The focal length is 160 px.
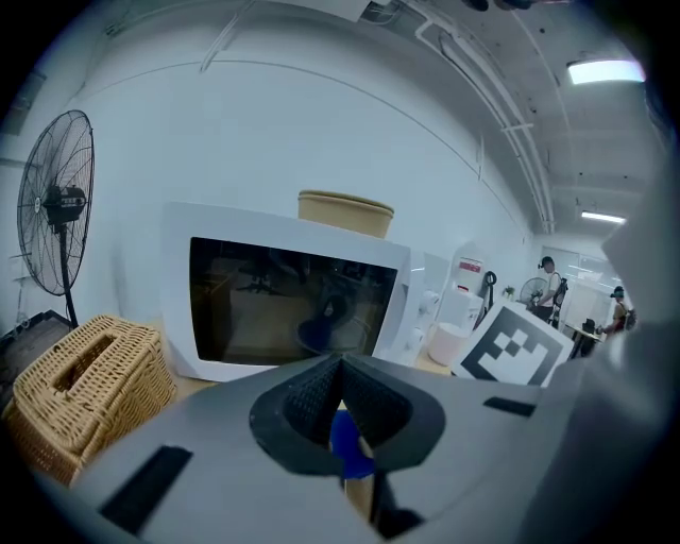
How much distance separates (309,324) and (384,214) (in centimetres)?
20.0

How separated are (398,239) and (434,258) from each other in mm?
895

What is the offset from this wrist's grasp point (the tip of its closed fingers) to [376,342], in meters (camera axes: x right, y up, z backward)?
(0.055, -0.063, -0.146)

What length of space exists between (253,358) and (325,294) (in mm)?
137

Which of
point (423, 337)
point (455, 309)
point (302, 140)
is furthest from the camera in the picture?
point (455, 309)

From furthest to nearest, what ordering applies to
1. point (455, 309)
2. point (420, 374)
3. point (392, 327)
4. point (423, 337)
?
point (455, 309) > point (423, 337) > point (392, 327) > point (420, 374)

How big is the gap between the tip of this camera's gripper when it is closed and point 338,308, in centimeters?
11.0

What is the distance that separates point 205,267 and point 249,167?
850 millimetres

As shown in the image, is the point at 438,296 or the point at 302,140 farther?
the point at 302,140

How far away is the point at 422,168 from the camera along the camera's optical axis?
1.041 metres

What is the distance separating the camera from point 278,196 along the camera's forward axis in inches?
30.78

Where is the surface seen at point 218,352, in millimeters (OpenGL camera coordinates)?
(-163, -106, -175)

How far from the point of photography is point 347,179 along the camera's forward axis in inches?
34.79

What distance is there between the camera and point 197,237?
0.140 metres

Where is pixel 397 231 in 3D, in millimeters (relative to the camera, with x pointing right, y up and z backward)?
(409, 297, -1061)

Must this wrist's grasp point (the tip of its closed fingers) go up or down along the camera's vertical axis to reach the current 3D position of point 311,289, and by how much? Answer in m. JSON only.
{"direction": "up", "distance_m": 0.033}

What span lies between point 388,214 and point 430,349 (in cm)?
37.8

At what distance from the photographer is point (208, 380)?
0.600 feet

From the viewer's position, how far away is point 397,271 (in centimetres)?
23.3

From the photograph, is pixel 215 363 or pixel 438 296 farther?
pixel 438 296

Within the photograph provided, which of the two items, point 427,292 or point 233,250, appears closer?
point 233,250

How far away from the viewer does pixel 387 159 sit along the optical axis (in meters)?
0.941

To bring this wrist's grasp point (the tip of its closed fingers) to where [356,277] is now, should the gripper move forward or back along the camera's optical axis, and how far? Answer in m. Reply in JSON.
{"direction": "forward", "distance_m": 0.106}

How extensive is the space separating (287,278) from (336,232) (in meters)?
0.081

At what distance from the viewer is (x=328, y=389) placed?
0.086 m

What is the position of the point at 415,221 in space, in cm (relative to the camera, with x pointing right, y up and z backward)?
(56.9, 38.8, -109.5)

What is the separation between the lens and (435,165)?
42.42 inches
